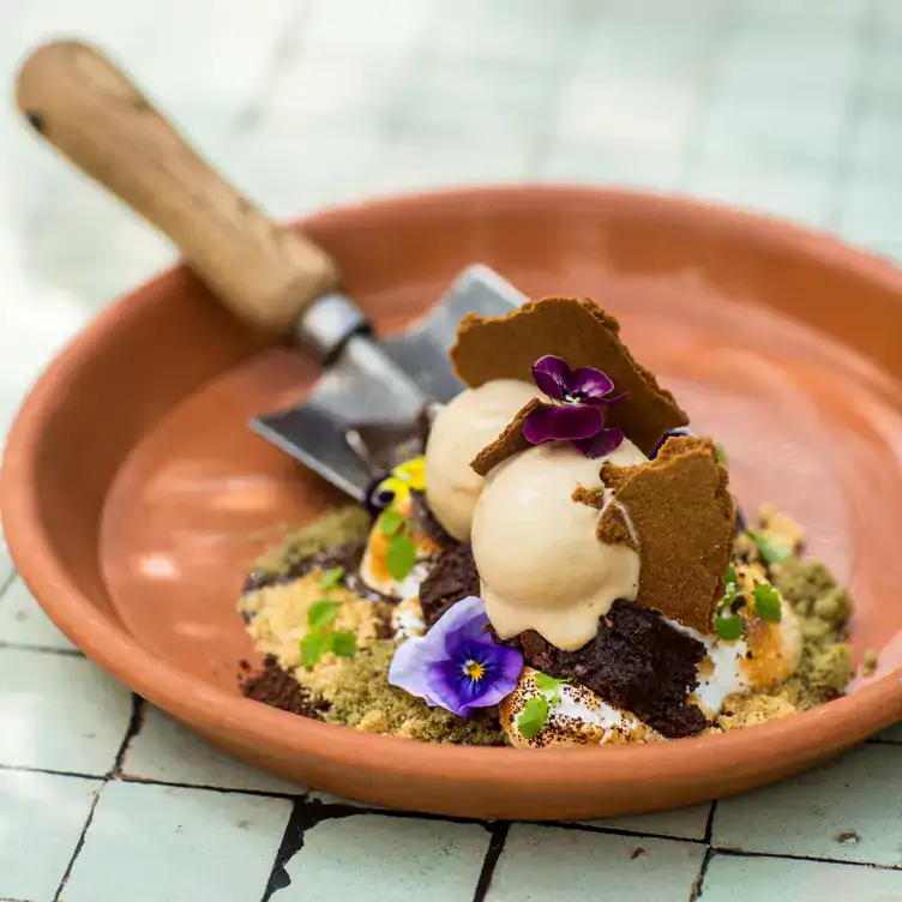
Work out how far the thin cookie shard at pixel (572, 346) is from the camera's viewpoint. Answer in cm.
roughly 58.2 centimetres
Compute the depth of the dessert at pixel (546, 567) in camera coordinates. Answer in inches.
roughly 22.0 inches
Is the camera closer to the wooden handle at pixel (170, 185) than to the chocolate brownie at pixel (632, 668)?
no
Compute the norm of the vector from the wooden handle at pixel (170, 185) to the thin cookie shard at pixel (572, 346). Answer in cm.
roughly 19.3 centimetres
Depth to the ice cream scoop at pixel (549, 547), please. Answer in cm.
roughly 55.8 centimetres
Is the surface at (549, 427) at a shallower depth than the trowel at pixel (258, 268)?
yes
